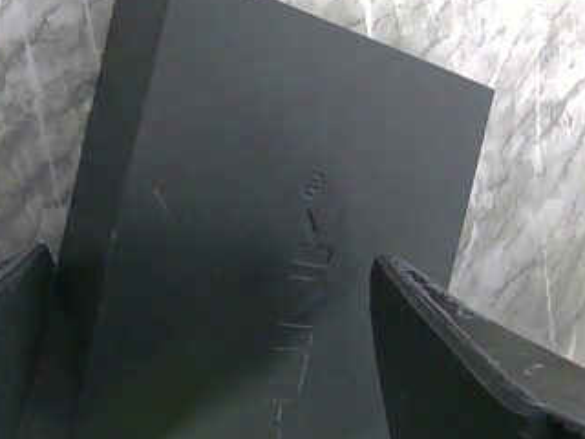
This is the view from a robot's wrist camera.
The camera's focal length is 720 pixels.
Along where the gripper points, the separation between its tips and the black box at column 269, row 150 is 19 millimetres.
I need to move sideways to line up with the black box, and the move is 12 millimetres to the right.
